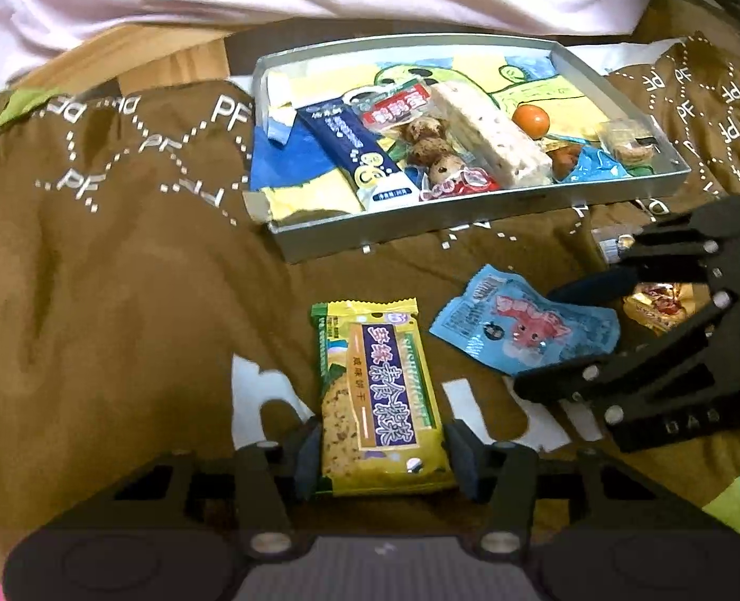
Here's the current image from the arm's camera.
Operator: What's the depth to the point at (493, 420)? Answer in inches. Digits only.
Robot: 6.3
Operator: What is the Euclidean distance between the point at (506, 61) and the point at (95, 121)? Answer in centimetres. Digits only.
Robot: 42.2
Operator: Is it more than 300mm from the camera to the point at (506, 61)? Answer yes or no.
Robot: Yes.
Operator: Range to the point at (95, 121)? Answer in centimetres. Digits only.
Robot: 22.1
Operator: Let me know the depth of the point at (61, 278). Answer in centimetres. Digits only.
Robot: 15.3
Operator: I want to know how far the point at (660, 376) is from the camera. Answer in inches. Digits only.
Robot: 4.3
